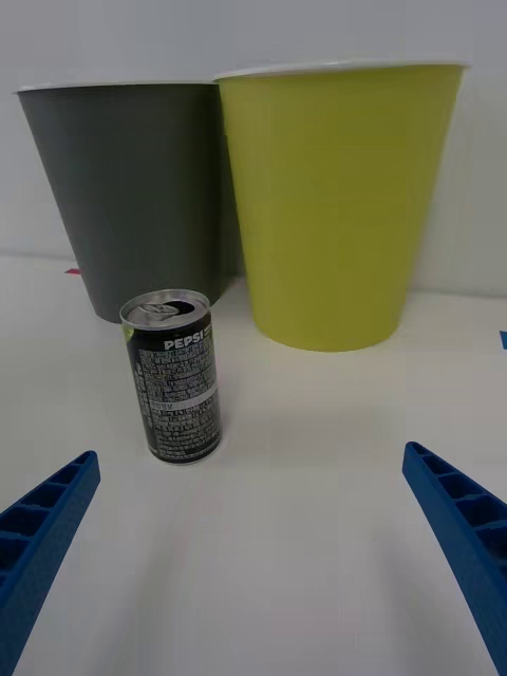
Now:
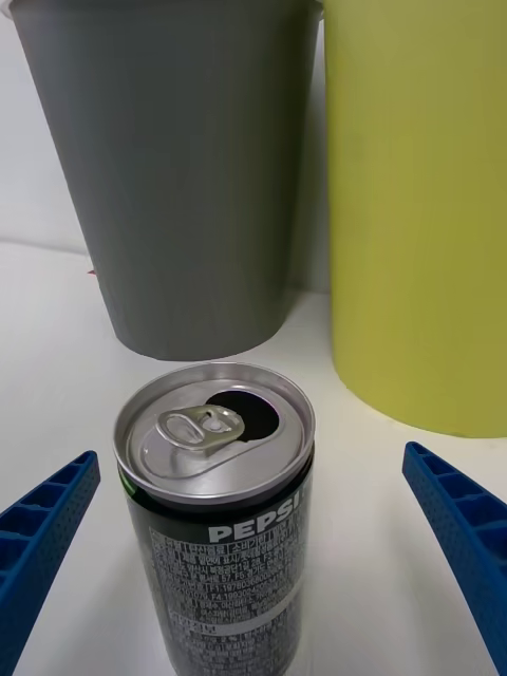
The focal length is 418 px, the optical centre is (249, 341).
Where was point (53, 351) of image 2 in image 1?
[51, 326]
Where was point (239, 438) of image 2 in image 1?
[176, 313]
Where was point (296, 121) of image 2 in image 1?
[214, 158]
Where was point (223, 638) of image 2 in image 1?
[176, 412]
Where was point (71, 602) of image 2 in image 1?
[93, 441]
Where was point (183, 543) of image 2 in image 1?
[154, 352]
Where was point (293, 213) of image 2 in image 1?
[219, 218]
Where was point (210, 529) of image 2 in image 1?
[165, 342]
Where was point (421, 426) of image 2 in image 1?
[305, 348]
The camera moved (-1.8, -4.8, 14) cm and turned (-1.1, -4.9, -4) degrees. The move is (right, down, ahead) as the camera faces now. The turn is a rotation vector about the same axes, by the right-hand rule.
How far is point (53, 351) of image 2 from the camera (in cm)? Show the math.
In image 1: (51, 326)
Lens distortion: small
Without the rotation = (51, 326) rotated by (1.1, 4.9, 4) degrees = (95, 307)
Shift in y = 307 − 351 = -44 px
Pixels from centre = 307 − 341 = -34 px
Depth = (focal length × move down − pixels from centre × move ahead) / shift = (418 × (-4.8) − (-34) × 14) / (-44) = (-2006.4 − (-476)) / (-44) = -1530.4 / (-44) = 34.8 cm
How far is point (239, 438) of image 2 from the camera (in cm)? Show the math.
In image 1: (176, 313)
Lens distortion: small
Without the rotation = (176, 313) rotated by (1.1, 4.9, 4) degrees = (215, 302)
Shift in y = 302 − 438 = -136 px
Pixels from centre = 302 − 341 = -39 px
Depth = (focal length × move down − pixels from centre × move ahead) / shift = (418 × (-4.8) − (-39) × 14) / (-136) = (-2006.4 − (-546)) / (-136) = -1460.4 / (-136) = 10.7 cm
